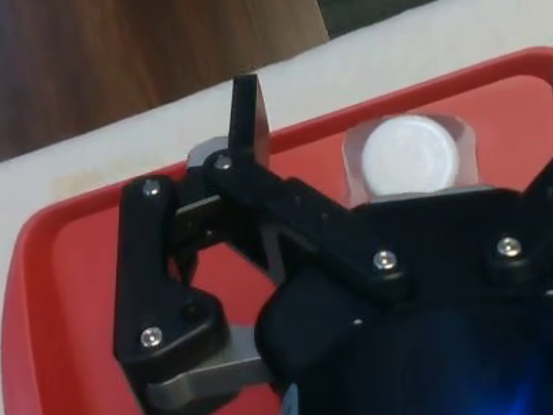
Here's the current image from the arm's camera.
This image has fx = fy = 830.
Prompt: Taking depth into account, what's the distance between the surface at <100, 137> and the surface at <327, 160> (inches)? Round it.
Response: 6 in

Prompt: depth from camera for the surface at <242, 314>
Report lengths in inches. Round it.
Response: 19 in

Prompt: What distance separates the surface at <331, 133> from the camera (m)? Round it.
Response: 0.50 m

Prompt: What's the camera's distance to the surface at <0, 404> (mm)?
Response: 510 mm

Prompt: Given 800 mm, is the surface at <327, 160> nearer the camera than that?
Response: Yes

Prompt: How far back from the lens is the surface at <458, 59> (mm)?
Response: 496 mm

